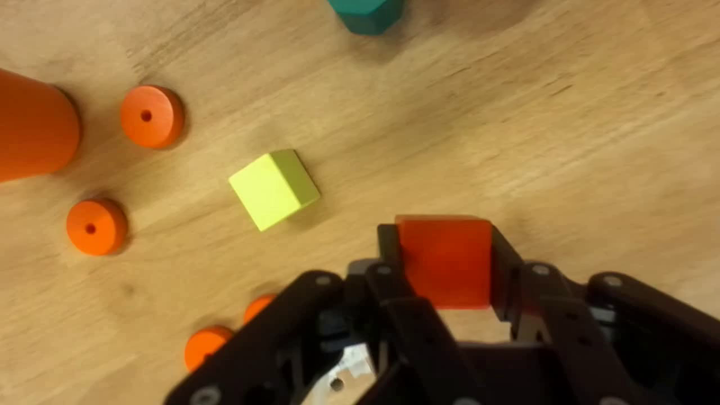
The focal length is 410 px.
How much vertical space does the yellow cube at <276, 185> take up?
30 mm.
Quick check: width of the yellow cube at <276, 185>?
39 mm.
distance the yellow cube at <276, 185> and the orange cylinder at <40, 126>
136 mm.
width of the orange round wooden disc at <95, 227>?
38 mm.
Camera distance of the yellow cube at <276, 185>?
219 mm.
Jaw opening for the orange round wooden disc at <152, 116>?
37 mm.
